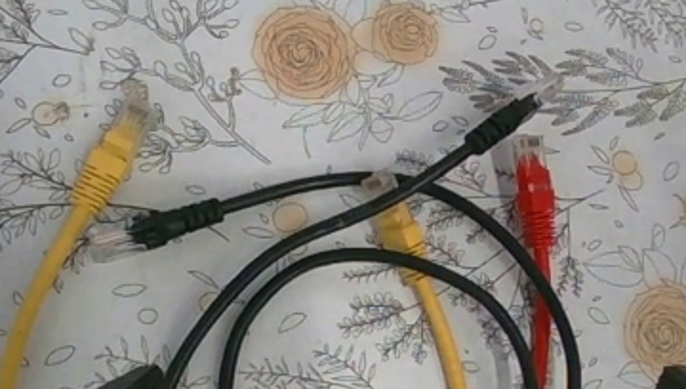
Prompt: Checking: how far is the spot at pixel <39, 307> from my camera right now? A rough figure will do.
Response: About 28 cm from the camera.

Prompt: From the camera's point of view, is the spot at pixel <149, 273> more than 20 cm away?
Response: yes

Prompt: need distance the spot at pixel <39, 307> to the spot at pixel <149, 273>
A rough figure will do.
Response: I'd say 4 cm.

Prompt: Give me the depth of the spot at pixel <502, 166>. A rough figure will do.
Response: Roughly 32 cm from the viewpoint.

